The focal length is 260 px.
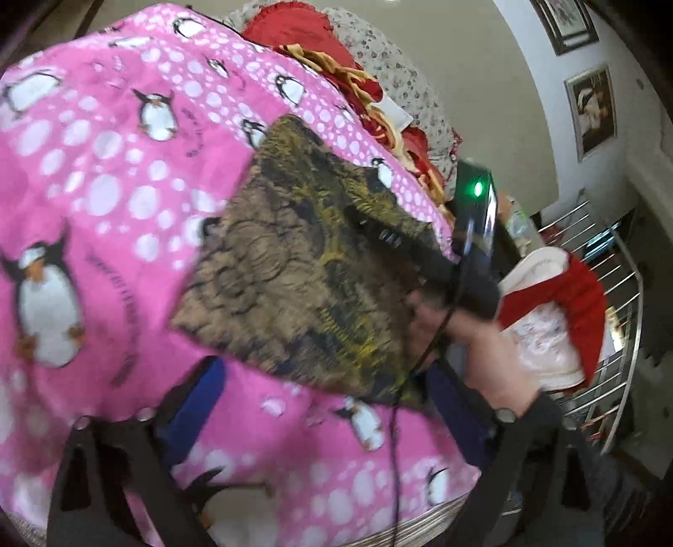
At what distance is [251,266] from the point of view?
0.434ft

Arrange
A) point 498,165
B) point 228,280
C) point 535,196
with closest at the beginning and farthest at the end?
point 228,280, point 498,165, point 535,196

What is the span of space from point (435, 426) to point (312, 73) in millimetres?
527

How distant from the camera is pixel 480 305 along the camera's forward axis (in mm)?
158

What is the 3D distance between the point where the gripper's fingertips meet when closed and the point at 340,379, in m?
0.033

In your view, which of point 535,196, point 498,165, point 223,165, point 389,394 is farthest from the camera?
point 535,196

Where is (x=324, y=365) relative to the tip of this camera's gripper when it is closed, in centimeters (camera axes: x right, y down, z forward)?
(0.0, 1.1, 1.6)

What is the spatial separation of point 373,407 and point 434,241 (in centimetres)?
33.5

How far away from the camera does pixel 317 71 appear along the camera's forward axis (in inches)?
13.31

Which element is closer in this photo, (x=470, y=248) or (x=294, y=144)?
(x=470, y=248)

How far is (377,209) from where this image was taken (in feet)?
1.041

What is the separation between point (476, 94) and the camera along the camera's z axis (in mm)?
961

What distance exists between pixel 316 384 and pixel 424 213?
380mm

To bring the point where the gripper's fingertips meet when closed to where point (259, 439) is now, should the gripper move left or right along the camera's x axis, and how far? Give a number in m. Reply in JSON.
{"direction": "left", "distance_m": 0.030}

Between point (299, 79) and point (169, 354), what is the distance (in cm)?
37.8

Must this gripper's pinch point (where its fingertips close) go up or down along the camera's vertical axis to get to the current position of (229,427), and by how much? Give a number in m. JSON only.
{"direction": "down", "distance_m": 0.026}

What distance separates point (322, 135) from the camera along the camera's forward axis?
0.300 m

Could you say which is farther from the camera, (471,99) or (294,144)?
(471,99)

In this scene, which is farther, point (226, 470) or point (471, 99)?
point (471, 99)

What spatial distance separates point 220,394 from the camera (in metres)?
0.095

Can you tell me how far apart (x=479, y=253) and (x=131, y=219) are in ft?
0.710

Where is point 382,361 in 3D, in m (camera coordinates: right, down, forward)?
(0.044, 0.056, 0.187)

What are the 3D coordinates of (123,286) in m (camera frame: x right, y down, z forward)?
(-0.084, 0.000, 0.083)

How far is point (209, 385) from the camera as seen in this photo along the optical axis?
0.288 ft

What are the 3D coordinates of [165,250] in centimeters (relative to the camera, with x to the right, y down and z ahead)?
(-7.7, -1.8, 10.7)

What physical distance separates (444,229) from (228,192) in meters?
0.525

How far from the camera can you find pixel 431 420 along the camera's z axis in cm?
21.1
